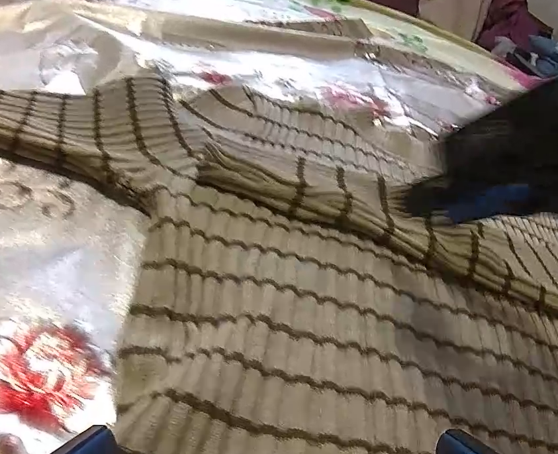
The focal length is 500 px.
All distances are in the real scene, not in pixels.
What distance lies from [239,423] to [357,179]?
191mm

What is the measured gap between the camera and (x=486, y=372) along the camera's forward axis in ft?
0.755

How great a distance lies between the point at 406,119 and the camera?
49.4cm

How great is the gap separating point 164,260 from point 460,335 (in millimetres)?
157

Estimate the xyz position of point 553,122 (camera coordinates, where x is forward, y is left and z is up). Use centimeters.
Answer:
(14.7, -9.2, 3.9)

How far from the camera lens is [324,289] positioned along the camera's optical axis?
0.240 metres

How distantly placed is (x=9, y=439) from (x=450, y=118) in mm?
571

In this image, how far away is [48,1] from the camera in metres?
0.462

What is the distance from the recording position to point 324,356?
0.206m

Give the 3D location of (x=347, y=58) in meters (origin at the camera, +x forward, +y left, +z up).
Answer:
(0.672, -0.096, 0.242)

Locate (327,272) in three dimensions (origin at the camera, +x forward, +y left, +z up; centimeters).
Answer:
(25.2, -2.5, -2.3)

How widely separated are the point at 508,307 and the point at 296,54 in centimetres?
44.0

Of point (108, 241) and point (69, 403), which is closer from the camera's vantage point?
point (69, 403)

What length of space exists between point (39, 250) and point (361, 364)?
158 millimetres

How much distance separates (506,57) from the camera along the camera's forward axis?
5.721 ft

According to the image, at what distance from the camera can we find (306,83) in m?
0.503

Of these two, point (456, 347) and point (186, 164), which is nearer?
point (456, 347)

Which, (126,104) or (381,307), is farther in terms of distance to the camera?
(126,104)

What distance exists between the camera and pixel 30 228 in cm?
22.3

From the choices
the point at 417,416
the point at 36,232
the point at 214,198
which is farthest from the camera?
the point at 214,198

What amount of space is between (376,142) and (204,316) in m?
0.257

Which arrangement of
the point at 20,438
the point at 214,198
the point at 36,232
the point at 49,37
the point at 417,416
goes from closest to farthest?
the point at 20,438 < the point at 417,416 < the point at 36,232 < the point at 214,198 < the point at 49,37

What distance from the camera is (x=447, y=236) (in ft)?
0.958
